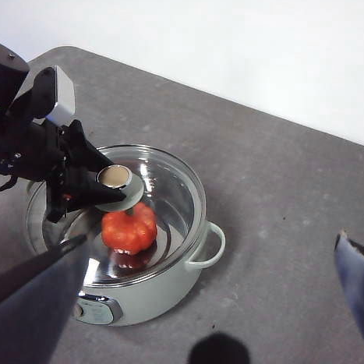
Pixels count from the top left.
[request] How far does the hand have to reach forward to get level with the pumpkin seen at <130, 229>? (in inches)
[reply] 12.5 inches ahead.
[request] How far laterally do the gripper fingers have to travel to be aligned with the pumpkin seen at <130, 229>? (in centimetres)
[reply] For the pumpkin seen at <130, 229>: 11.5 centimetres left.
